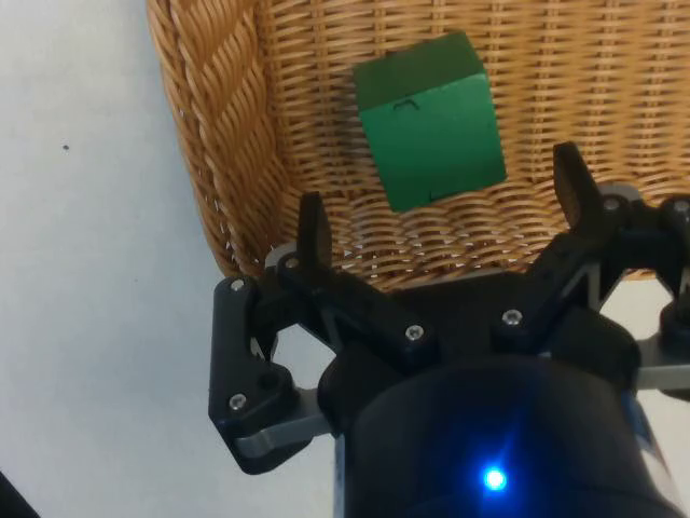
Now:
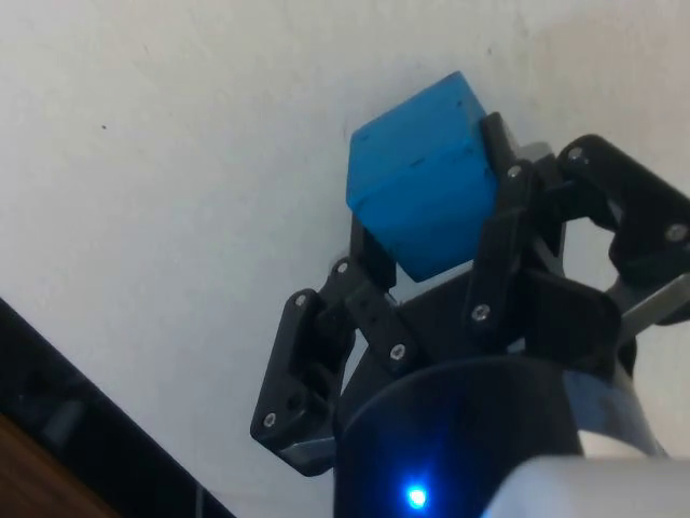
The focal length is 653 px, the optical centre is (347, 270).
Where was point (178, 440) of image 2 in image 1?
out of view
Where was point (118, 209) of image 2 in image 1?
[184, 441]
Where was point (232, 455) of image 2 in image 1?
out of view
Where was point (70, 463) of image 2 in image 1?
out of view
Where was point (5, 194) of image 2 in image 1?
[75, 419]
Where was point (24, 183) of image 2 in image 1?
[101, 415]
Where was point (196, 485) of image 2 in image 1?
out of view
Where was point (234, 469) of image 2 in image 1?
out of view
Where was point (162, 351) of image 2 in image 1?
out of view
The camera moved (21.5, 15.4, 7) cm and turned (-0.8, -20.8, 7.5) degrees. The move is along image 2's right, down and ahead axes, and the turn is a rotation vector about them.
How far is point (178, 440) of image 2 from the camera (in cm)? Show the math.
Same point in image 1: out of view, so can't triangulate
Depth ~ 55.4 cm
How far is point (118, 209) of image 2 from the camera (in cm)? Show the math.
Same point in image 1: (184, 441)
Lens distortion: small
Corrected for the turn = (184, 441) rotated by (0.8, 20.8, -7.5) degrees = (447, 432)
Shift in x = 447 - 118 = 329 px
Pixels from centre = 447 - 347 = 100 px
Depth = (focal length * move right - pixels from centre * move ahead) / shift = (653 * 21.5 - 100 * 7) / 329 = (14039.5 - 700) / 329 = 13339.5 / 329 = 40.5 cm
